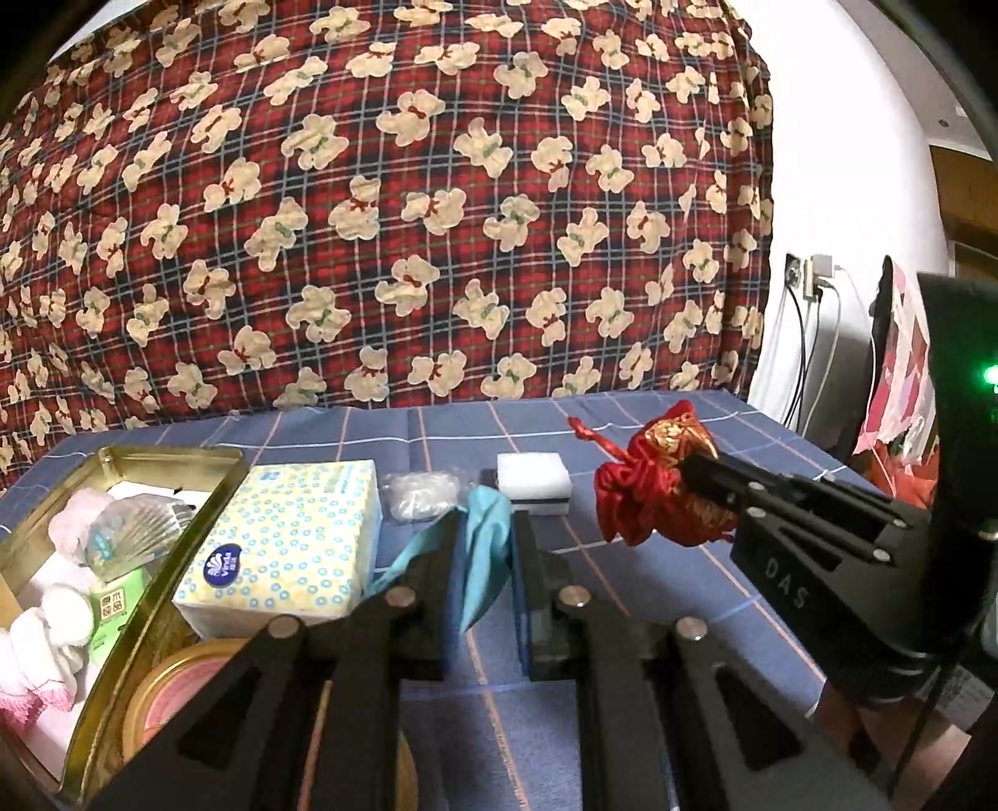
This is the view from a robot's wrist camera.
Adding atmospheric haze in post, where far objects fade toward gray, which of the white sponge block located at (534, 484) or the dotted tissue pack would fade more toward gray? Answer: The white sponge block.
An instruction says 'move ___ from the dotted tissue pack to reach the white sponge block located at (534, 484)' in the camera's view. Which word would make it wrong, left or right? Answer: Left.
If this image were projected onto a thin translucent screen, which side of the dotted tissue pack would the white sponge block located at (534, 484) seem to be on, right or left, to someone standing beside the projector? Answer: Right.
